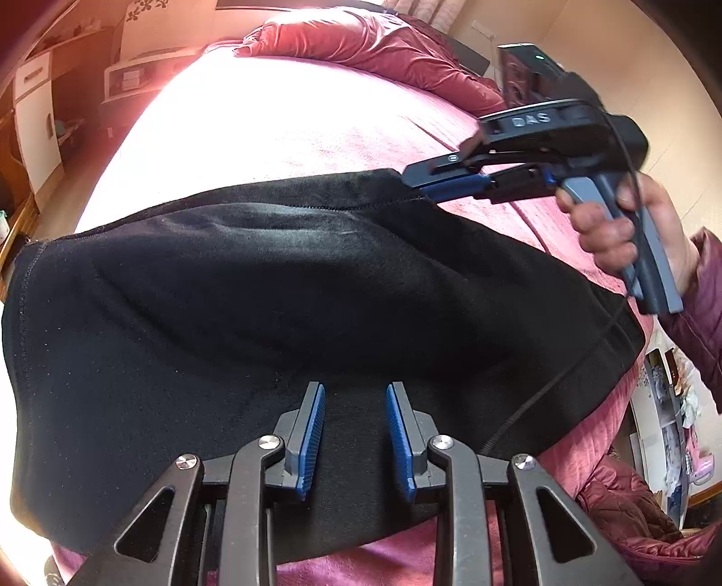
Q: point (531,403) vs point (465,462), which is further away
A: point (531,403)
Q: From the camera's point of view, is point (238,131) more than 17 cm away? True or false?
A: true
Q: What's the distance to point (421,93) from the camera position?
A: 72.1 cm
Q: From the camera, how far is point (264,442)?
A: 7.5 cm
